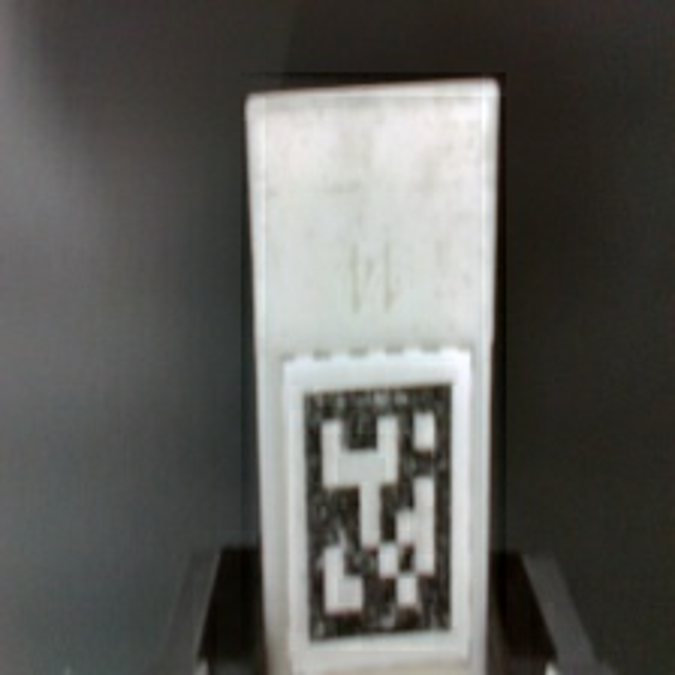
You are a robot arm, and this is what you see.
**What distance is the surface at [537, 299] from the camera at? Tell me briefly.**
The surface at [537, 299] sits 0.12 m from the camera.

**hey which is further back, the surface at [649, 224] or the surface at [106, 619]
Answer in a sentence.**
For the surface at [649, 224] versus the surface at [106, 619], the deeper object is the surface at [106, 619].

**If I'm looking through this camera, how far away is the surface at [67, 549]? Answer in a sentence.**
The distance between the lens and the surface at [67, 549] is 0.14 m.

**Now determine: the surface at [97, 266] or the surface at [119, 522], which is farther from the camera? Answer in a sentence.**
In this photo, of the surface at [97, 266] and the surface at [119, 522], the more distant one is the surface at [119, 522].

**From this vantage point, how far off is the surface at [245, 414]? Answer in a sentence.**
The z-distance from the camera to the surface at [245, 414] is 0.13 m.

